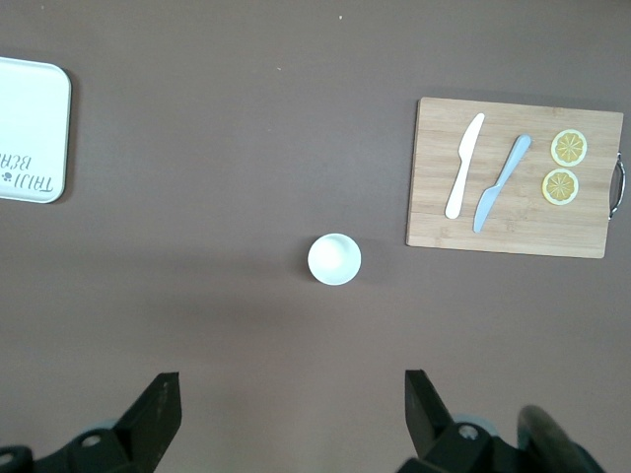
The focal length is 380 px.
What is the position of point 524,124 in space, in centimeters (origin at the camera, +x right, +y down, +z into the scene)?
(33.3, -18.3, 61.0)

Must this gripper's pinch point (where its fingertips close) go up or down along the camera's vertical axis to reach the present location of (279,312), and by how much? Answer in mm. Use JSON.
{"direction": "down", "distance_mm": 67}

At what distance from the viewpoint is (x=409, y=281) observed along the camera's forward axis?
642 millimetres

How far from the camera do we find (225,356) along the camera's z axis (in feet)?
2.135

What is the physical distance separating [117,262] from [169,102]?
0.277 meters

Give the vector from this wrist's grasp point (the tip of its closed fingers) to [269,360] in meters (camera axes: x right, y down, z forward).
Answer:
(-0.072, 0.149, 0.488)

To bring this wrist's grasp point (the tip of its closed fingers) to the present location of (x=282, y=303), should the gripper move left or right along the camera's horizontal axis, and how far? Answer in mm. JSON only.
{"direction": "left", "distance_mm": 49}

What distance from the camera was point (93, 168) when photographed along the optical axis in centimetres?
62.2

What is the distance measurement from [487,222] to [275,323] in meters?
0.390

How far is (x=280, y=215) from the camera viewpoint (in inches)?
24.86

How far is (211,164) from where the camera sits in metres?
0.623

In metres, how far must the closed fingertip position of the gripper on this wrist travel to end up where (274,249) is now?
0.478

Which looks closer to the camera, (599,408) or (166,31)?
(166,31)

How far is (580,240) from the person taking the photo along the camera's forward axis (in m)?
0.629

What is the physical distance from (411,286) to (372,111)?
0.296 metres

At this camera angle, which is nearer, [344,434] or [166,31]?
[166,31]

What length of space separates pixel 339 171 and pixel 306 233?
0.114 meters

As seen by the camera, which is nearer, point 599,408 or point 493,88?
point 493,88

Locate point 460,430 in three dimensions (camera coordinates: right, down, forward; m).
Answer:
(0.039, 0.053, 0.104)

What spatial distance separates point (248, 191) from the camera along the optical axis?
2.058ft

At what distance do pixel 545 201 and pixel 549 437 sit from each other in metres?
0.607

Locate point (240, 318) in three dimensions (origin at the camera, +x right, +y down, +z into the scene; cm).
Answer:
(-13.1, 13.7, 64.5)

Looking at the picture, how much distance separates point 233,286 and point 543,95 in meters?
0.600

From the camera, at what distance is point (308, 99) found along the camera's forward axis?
615 millimetres

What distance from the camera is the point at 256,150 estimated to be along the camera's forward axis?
0.622m
